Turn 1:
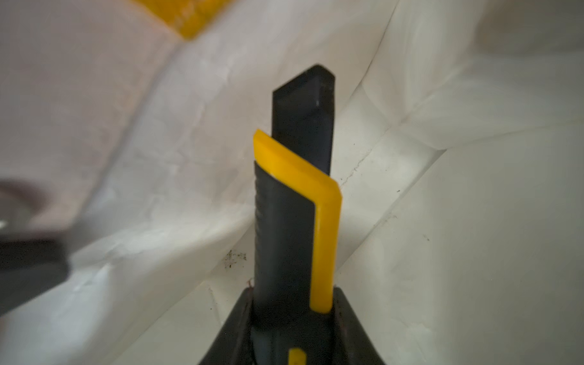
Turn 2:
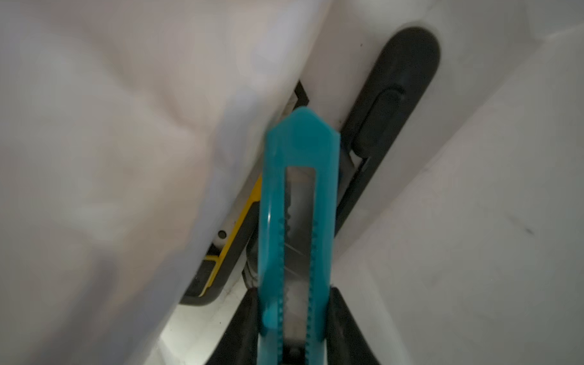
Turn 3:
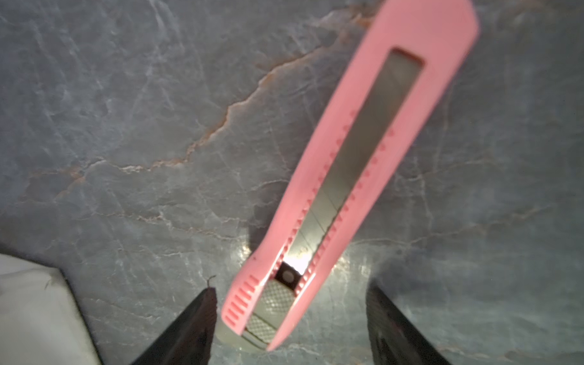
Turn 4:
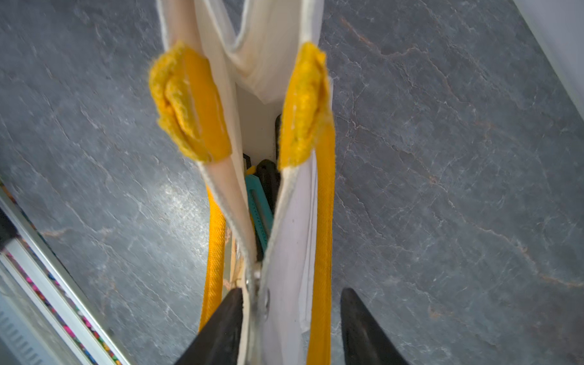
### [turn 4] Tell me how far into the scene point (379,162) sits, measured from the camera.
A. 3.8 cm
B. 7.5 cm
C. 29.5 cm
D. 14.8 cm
C. 29.5 cm

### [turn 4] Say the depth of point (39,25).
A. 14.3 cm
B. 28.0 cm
B. 28.0 cm

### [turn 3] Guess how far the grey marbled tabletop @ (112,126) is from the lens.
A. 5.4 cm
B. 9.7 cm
B. 9.7 cm

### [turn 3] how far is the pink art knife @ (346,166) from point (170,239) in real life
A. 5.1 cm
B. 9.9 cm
B. 9.9 cm

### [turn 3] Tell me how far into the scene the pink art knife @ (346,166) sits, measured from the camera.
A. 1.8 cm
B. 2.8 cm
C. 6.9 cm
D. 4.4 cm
C. 6.9 cm

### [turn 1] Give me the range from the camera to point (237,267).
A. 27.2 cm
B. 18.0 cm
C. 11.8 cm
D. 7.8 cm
A. 27.2 cm

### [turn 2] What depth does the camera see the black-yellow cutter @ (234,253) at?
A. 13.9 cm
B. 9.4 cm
A. 13.9 cm

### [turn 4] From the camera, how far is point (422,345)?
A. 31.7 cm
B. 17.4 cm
A. 31.7 cm

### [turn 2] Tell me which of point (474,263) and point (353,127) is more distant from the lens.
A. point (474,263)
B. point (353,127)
A. point (474,263)

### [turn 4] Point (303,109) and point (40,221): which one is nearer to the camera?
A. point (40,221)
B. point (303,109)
B. point (303,109)

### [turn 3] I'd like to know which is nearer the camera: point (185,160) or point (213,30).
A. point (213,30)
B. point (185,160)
A. point (213,30)

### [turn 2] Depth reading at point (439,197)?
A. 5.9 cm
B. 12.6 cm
B. 12.6 cm

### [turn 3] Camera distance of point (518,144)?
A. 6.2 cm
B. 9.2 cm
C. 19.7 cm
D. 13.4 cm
A. 6.2 cm

